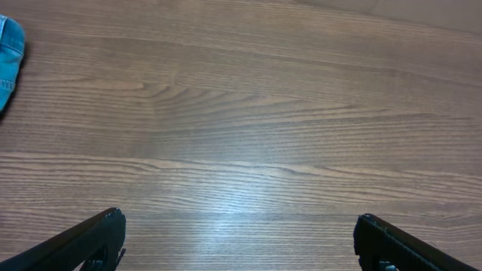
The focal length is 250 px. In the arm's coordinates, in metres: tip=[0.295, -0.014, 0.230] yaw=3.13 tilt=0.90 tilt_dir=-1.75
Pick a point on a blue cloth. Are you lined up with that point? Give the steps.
Blue cloth: pixel (12, 34)
Spot straight below the gripper: (201, 238)
Error right in the image: about -0.269 m
Error up in the image: about 0.246 m
Image right, in the arm's axes = (cos(yaw), sin(yaw)) = (cos(3.13), sin(3.13)) = (-1.000, 0.012)
Image up, in the arm's axes = (-sin(yaw), cos(yaw)) = (-0.012, -1.000)
Move = error right * image right + error up * image up = -0.269 * (-1.000, 0.012) + 0.246 * (-0.012, -1.000) = (0.266, -0.249) m
Goal = tip + move = (0.295, -0.014) + (0.266, -0.249) = (0.561, -0.263) m
Distance to move = sqrt(0.266^2 + (-0.249)^2) = 0.364 m
Lined up (within 0.02 m)? 0.364 >= 0.02, so no
